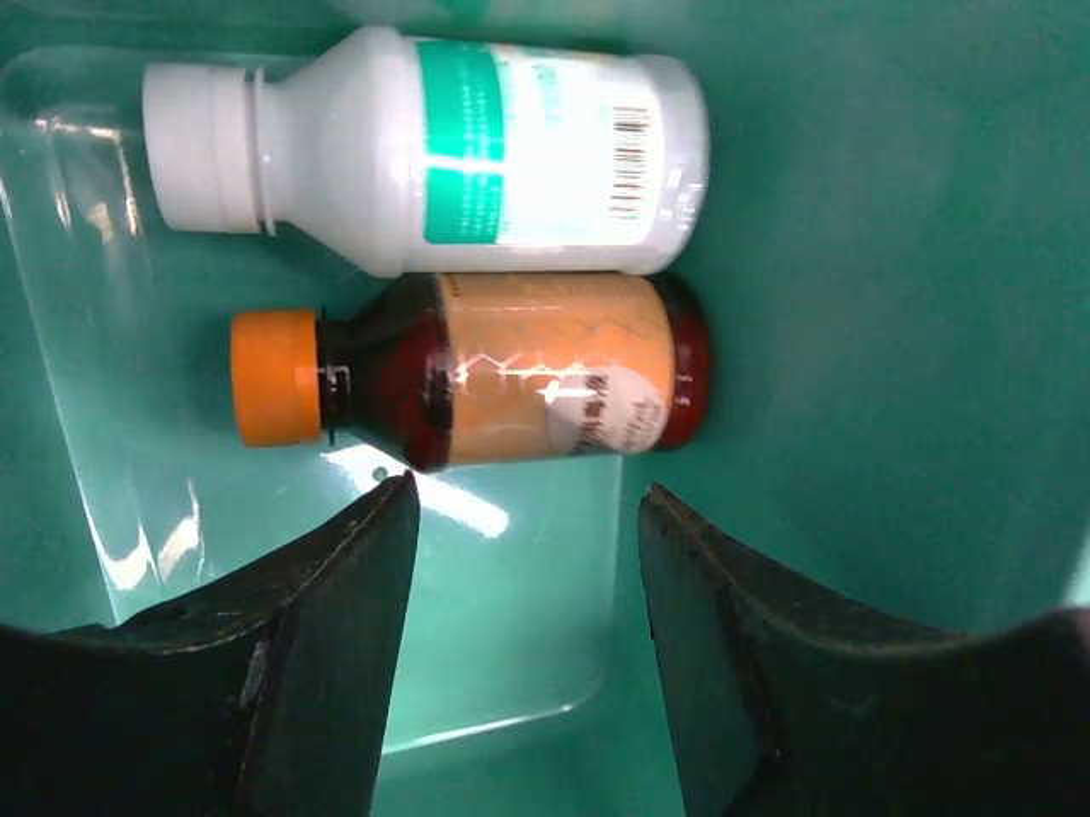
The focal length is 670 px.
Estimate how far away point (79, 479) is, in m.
0.158
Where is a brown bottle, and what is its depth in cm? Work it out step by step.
Location: (474, 366)
Edges: (232, 371), (711, 371)
Size in pixels = 711 - 232 = 479 px
True size ≈ 10.3 cm
Depth = focal length · true size / size in pixels = 670 · 10.3 / 479 = 14.4 cm
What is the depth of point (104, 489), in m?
0.160
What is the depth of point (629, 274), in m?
0.155
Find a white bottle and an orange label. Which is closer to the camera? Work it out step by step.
White bottle: pixel (418, 154), depth ≈ 12.0 cm
Orange label: pixel (562, 361), depth ≈ 14.2 cm
Comparison: 12.0 < 14.2
Closer to the camera: white bottle
